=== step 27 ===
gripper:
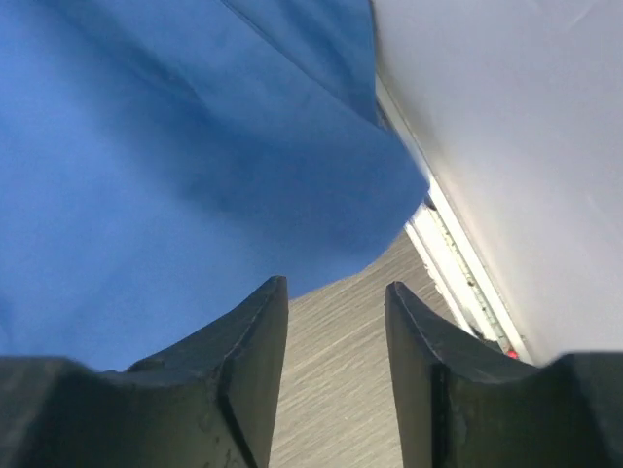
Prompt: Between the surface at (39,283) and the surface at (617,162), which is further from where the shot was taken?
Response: the surface at (39,283)

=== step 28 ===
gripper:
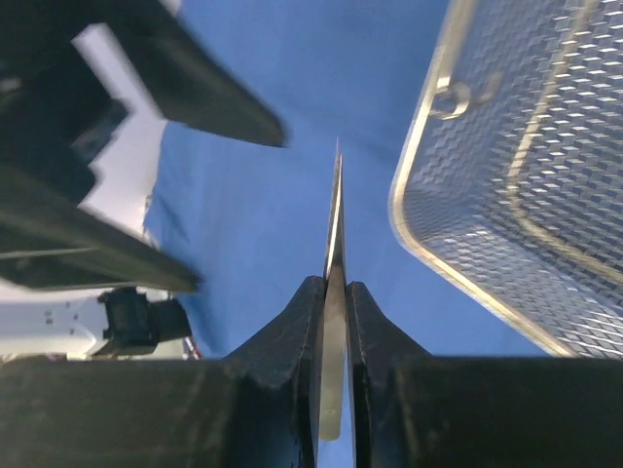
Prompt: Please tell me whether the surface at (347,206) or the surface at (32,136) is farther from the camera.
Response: the surface at (347,206)

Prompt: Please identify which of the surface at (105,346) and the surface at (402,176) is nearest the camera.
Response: the surface at (402,176)

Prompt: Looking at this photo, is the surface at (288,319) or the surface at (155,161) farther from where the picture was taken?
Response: the surface at (155,161)

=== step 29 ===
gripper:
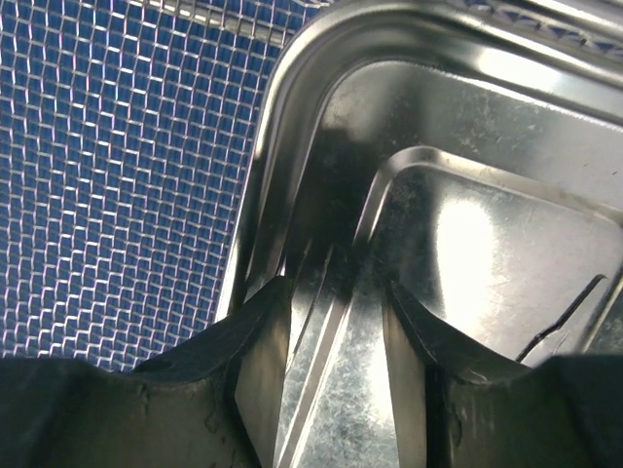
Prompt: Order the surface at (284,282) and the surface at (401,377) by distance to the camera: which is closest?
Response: the surface at (401,377)

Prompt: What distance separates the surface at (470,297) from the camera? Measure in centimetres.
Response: 14.9 cm

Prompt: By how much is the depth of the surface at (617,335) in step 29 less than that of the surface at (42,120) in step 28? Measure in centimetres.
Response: 2.9 cm

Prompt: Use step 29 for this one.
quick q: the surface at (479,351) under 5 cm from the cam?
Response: nope

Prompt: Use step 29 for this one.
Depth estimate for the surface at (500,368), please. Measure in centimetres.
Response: 7.1 cm

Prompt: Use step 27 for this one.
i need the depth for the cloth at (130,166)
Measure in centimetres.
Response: 23.8 cm

